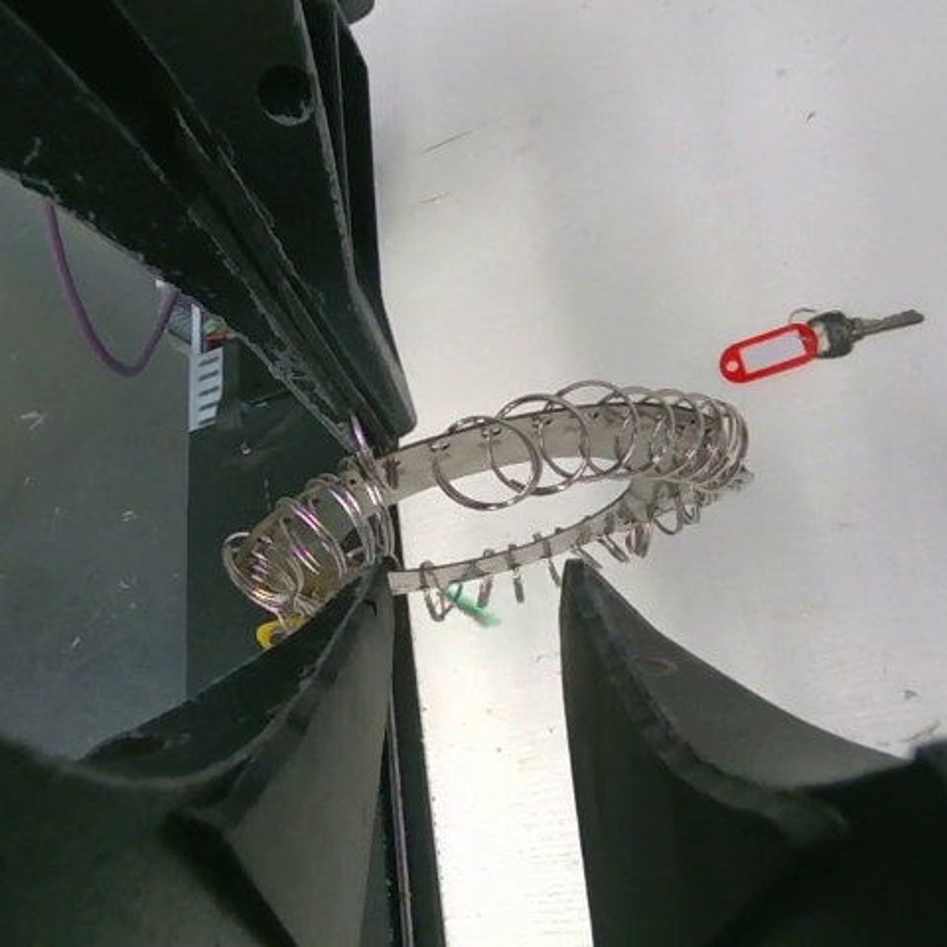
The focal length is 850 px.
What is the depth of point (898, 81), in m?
0.443
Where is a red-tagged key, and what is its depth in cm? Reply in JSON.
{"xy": [780, 350], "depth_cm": 42.8}
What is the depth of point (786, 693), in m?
0.382
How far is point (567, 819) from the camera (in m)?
0.404
